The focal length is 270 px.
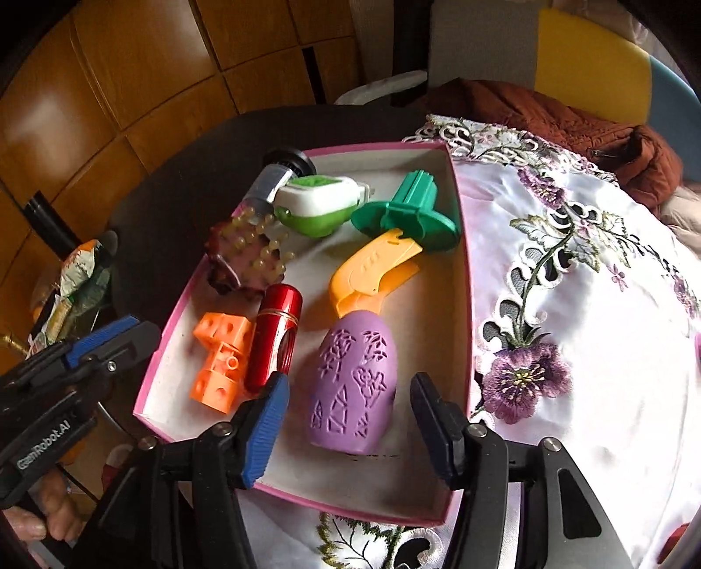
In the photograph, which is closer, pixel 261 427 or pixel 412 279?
pixel 261 427

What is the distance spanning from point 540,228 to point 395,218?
0.14 metres

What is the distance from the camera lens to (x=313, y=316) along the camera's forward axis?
0.576ft

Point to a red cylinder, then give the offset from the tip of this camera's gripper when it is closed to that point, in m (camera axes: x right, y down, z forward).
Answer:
(274, 335), offset (-0.043, -0.020, 0.018)

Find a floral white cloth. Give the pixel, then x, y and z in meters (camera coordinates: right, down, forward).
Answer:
(570, 307), at (0.159, 0.001, 0.145)

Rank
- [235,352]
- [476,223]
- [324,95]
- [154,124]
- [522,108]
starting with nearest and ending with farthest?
[235,352] → [476,223] → [522,108] → [154,124] → [324,95]

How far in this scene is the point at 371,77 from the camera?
101.4cm

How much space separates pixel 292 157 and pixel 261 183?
0.04 metres

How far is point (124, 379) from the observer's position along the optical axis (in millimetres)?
186

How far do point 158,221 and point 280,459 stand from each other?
0.40 m

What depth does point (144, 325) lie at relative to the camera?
11.6 cm

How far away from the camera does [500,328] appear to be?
5.88 inches

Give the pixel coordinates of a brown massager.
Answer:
[246,258]

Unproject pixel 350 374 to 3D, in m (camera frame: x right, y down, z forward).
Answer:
(0.001, 0.031, 0.120)

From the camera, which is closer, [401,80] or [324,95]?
[401,80]

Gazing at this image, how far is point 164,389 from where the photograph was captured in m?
0.15

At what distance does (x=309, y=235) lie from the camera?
0.20 metres

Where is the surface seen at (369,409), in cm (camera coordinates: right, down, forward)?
(0.9, 4.6, 11.4)

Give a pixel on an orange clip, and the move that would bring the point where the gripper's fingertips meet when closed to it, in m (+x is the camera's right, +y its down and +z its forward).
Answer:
(373, 272), offset (0.013, -0.056, 0.024)

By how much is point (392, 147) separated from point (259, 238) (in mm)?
176

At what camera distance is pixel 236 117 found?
0.60 meters

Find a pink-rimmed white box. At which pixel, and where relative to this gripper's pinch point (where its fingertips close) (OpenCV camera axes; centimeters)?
[465, 280], offset (6.4, -5.1, 1.1)

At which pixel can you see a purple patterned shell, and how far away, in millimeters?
(353, 388), 117 millimeters
